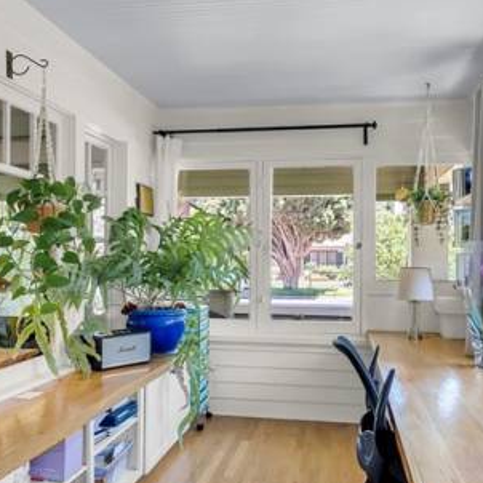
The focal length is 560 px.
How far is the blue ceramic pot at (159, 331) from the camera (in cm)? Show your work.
Edge pixels: (127, 327), (185, 327)
Physical size ≈ 32.1 cm
Apparent size = 185 - 127 = 58 px
Depth = focal length · physical size / apparent size = 560 · 32.1 / 58 = 309.9 cm
